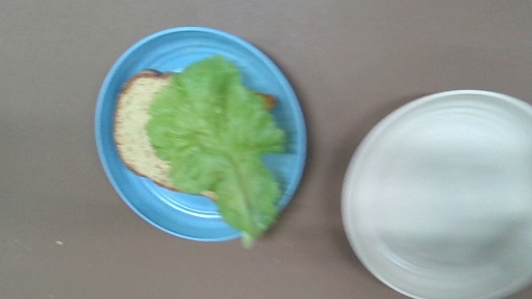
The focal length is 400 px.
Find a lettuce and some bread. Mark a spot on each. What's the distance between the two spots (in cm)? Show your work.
Lettuce: at (211, 126), depth ≈ 35.4 cm
Bread: at (144, 85), depth ≈ 36.0 cm
Difference across the image ≈ 7.3 cm
Depth difference = 36.0 - 35.4 = 0.6 cm
Straight-line distance = √(difference across the image² + depth difference²) = √(7.3² + 0.6²) = 7.3 cm
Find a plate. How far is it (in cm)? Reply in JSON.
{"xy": [461, 199], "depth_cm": 36.9}
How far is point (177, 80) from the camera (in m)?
0.35
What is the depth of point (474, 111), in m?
0.34
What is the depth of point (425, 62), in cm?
34.8
